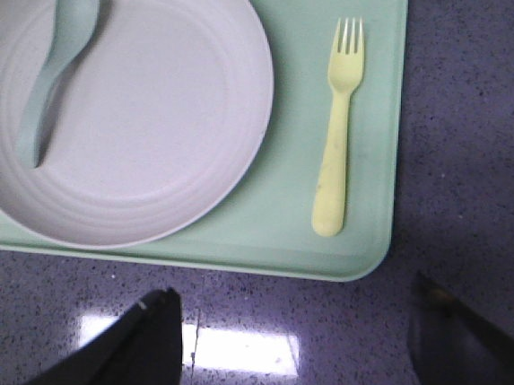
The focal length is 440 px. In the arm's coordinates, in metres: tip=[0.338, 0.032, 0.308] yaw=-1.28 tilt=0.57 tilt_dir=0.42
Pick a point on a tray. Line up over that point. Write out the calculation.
Tray: at (260, 232)
Going straight down, the gripper lands at: (317, 301)
Offset right in the picture ≈ -0.038 m
Offset up in the picture ≈ 0.048 m
Picture right, in the arm's axes = (cos(yaw), sin(yaw)) = (cos(-1.28), sin(-1.28)) = (0.287, -0.958)
Picture up, in the arm's axes = (-sin(yaw), cos(yaw)) = (0.958, 0.287)
Move = offset right × picture right + offset up × picture up = -0.038 × (0.287, -0.958) + 0.048 × (0.958, 0.287) = (0.035, 0.050) m
New position = tip + move = (0.338, 0.032) + (0.035, 0.050) = (0.373, 0.082) m
Length of the move = √(0.035² + 0.050²) = 0.061 m
Lined up before moving (within 0.02 m)? 0.061 ≥ 0.02, so no
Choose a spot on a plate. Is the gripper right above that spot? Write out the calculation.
Plate: at (162, 105)
Going straight down, the gripper lands at: (317, 301)
Offset right in the picture ≈ -0.110 m
Offset up in the picture ≈ 0.146 m
Picture right, in the arm's axes = (cos(yaw), sin(yaw)) = (cos(-1.28), sin(-1.28)) = (0.287, -0.958)
Picture up, in the arm's axes = (-sin(yaw), cos(yaw)) = (0.958, 0.287)
Move = offset right × picture right + offset up × picture up = -0.110 × (0.287, -0.958) + 0.146 × (0.958, 0.287) = (0.108, 0.147) m
New position = tip + move = (0.338, 0.032) + (0.108, 0.147) = (0.446, 0.179) m
Length of the move = √(0.108² + 0.147²) = 0.182 m
Lined up (within 0.02 m)? 0.182 ≥ 0.02, so no
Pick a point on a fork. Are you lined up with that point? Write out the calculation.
Fork: at (347, 50)
Going straight down, the gripper lands at: (317, 301)
Offset right in the picture ≈ 0.029 m
Offset up in the picture ≈ 0.181 m
Picture right, in the arm's axes = (cos(yaw), sin(yaw)) = (cos(-1.28), sin(-1.28)) = (0.287, -0.958)
Picture up, in the arm's axes = (-sin(yaw), cos(yaw)) = (0.958, 0.287)
Move = offset right × picture right + offset up × picture up = 0.029 × (0.287, -0.958) + 0.181 × (0.958, 0.287) = (0.182, 0.024) m
New position = tip + move = (0.338, 0.032) + (0.182, 0.024) = (0.520, 0.056) m
Length of the move = √(0.182² + 0.024²) = 0.184 m
Lined up (within 0.02 m)? 0.184 ≥ 0.02, so no
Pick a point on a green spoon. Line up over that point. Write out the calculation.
Green spoon: at (76, 13)
Going straight down, the gripper lands at: (317, 301)
Offset right in the picture ≈ -0.175 m
Offset up in the picture ≈ 0.218 m
Picture right, in the arm's axes = (cos(yaw), sin(yaw)) = (cos(-1.28), sin(-1.28)) = (0.287, -0.958)
Picture up, in the arm's axes = (-sin(yaw), cos(yaw)) = (0.958, 0.287)
Move = offset right × picture right + offset up × picture up = -0.175 × (0.287, -0.958) + 0.218 × (0.958, 0.287) = (0.159, 0.230) m
New position = tip + move = (0.338, 0.032) + (0.159, 0.230) = (0.497, 0.262) m
Length of the move = √(0.159² + 0.230²) = 0.280 m
Lined up before moving (within 0.02 m)? 0.280 ≥ 0.02, so no
